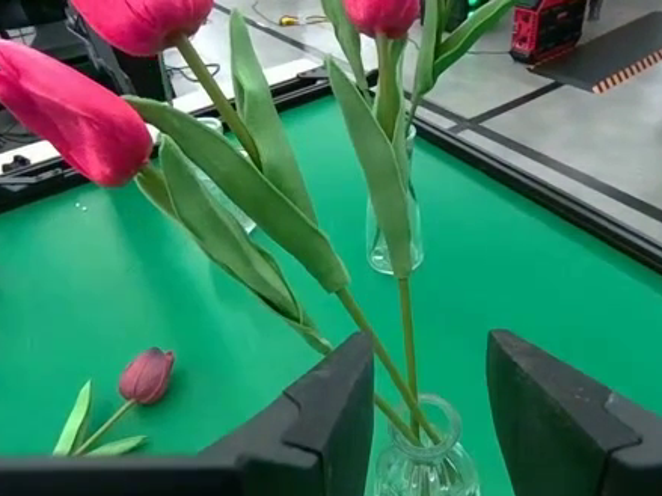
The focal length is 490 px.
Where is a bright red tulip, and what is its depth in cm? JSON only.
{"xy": [67, 107], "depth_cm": 13.2}
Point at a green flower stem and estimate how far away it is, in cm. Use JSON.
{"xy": [245, 136], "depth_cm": 16.9}
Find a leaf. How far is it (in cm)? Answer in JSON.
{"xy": [74, 430], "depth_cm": 36.7}
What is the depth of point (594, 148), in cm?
216.9
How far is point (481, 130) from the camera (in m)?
2.345
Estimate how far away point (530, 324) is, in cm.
43.0
